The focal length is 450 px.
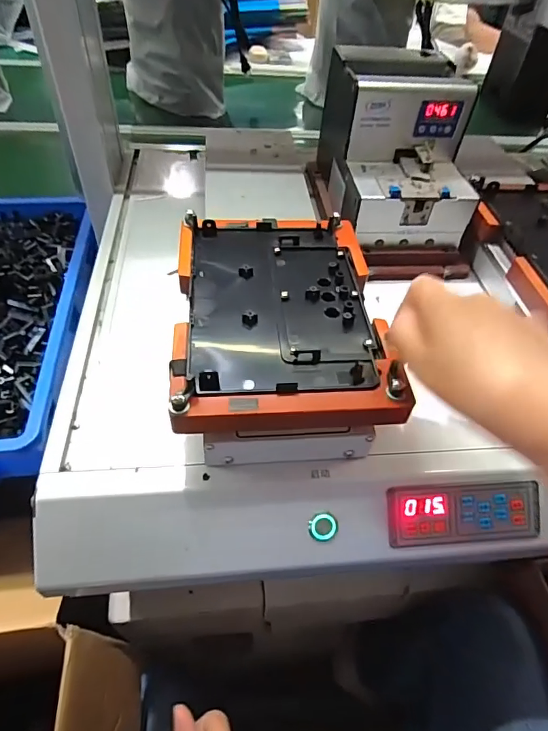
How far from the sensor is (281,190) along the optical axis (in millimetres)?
528

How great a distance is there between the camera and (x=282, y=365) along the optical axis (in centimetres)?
31.3

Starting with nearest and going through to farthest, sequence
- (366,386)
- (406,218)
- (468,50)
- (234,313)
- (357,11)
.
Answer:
1. (366,386)
2. (234,313)
3. (406,218)
4. (357,11)
5. (468,50)

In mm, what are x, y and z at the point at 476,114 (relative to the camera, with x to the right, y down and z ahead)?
(611, -756, 1348)

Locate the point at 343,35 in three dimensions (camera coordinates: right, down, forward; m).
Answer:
(0.166, -0.786, 1.064)

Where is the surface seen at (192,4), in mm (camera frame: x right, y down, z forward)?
(-180, -791, 979)

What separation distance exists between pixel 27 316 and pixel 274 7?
133.2 cm

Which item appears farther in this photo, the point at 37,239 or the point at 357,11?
the point at 357,11

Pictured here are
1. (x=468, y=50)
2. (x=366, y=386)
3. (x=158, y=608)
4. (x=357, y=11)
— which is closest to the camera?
(x=366, y=386)

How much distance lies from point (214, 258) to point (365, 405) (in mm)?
182

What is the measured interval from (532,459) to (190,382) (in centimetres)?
19.2

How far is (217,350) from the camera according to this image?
0.315 metres

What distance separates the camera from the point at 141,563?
0.304m

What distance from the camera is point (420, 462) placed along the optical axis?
13.13 inches

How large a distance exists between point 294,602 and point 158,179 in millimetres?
594

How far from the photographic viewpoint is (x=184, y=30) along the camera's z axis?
1014 mm

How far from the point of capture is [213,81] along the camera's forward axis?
112.1 centimetres

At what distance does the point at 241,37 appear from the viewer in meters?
1.059

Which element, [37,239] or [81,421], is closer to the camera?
[81,421]

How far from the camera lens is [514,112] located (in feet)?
3.972

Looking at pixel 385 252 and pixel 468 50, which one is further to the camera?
pixel 468 50

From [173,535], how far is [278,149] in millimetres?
497

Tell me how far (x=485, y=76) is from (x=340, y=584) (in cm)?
146.5
